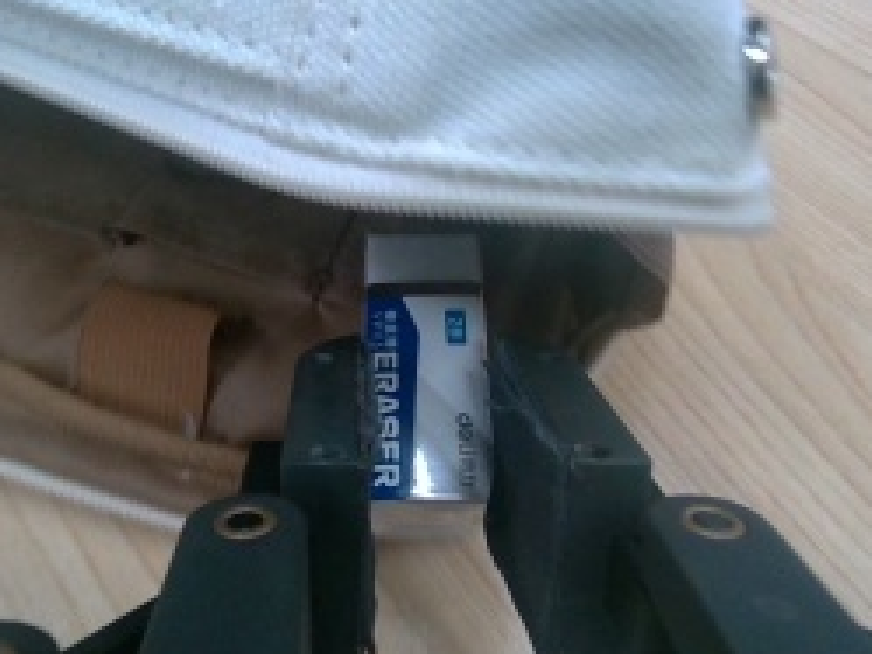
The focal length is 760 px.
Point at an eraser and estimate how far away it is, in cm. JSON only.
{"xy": [425, 396], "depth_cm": 9.2}
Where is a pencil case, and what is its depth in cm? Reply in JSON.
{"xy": [201, 57], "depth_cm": 6.5}
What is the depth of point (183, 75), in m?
0.068
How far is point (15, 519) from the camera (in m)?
0.140
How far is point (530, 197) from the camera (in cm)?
6.2
